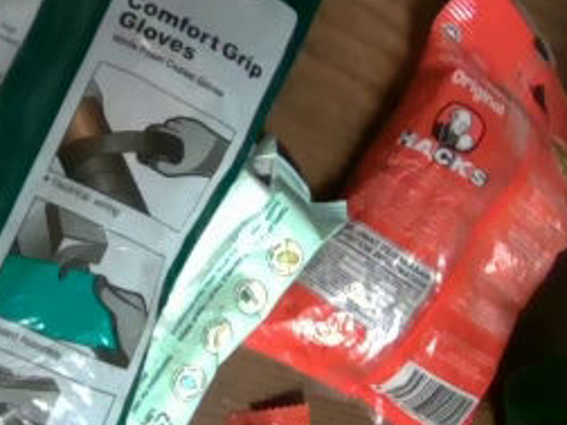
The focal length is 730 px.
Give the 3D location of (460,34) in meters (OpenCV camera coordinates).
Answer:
(0.064, -0.066, 0.289)

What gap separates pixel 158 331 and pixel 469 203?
12.1 centimetres

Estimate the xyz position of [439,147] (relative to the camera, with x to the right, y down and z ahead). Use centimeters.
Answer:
(5.4, -2.3, 27.6)

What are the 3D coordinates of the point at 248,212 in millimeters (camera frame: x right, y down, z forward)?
(-13, 0, 253)

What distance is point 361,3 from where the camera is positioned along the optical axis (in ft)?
0.985

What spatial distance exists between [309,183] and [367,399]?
8.8 centimetres

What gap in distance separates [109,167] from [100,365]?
6.3 centimetres

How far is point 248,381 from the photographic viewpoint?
289mm

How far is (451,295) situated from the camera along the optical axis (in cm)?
28.5

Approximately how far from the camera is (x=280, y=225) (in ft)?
0.849

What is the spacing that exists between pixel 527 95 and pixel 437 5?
0.169ft

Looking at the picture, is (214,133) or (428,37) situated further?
(428,37)

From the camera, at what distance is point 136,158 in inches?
8.94

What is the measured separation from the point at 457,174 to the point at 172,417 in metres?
0.133

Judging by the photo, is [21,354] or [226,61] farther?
[226,61]

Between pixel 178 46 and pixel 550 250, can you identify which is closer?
pixel 178 46

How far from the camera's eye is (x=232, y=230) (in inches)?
9.91

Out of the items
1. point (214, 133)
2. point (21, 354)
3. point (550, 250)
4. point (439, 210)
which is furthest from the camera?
point (550, 250)

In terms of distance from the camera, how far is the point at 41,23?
22.3 centimetres

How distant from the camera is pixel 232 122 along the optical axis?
9.52 inches

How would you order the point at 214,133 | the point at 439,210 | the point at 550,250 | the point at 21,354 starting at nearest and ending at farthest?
1. the point at 21,354
2. the point at 214,133
3. the point at 439,210
4. the point at 550,250

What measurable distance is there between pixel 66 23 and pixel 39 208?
0.059 m

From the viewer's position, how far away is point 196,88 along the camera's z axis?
9.29 inches
